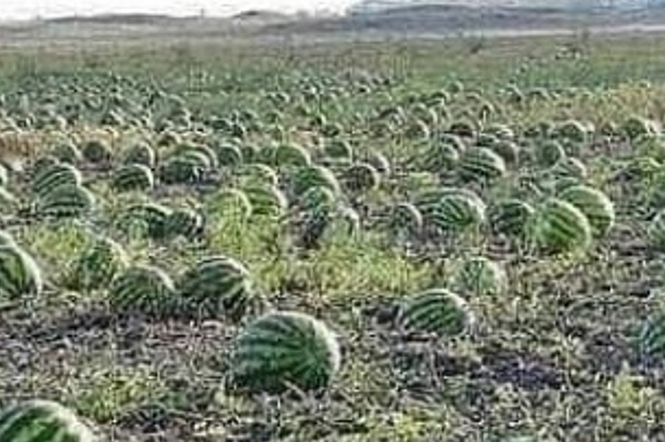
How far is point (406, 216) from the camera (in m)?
15.86
